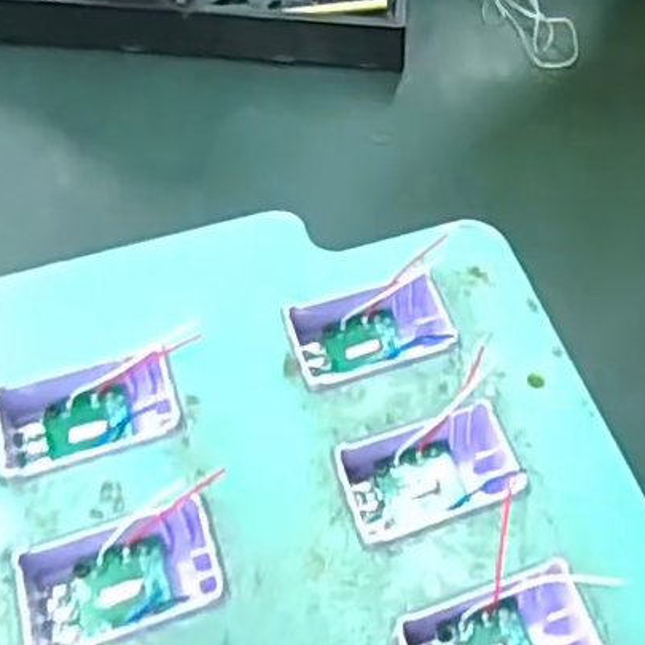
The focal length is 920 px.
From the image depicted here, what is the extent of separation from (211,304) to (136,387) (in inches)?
0.85

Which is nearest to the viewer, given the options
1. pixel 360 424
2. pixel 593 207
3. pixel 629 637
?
pixel 629 637

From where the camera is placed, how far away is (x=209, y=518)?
16.6cm

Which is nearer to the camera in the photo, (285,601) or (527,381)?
(285,601)

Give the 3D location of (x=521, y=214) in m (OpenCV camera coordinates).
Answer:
(0.054, -0.030, 0.247)

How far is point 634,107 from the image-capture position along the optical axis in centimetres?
26.0

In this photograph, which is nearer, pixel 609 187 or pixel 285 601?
pixel 285 601

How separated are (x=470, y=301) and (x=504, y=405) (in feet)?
0.079

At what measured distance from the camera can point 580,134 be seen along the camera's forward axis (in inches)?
10.15

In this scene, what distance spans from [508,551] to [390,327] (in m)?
0.054

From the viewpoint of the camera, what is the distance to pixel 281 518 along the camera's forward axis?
165 mm

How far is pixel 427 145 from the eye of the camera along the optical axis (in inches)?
10.19

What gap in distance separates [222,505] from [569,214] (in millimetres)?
131

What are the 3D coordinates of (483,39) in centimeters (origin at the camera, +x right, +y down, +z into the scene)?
(4.9, -8.6, 27.3)

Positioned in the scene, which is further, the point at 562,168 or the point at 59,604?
the point at 562,168

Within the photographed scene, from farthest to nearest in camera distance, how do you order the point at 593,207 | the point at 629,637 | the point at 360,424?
the point at 593,207 → the point at 360,424 → the point at 629,637

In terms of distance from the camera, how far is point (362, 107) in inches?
10.32

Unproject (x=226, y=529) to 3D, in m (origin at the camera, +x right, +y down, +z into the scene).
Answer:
(-0.016, 0.035, 0.164)

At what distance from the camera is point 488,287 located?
7.45 inches

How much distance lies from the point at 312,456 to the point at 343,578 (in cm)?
2.3

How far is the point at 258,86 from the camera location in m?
0.264

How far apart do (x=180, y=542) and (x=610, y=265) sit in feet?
0.430

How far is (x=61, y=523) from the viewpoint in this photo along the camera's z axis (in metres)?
0.166
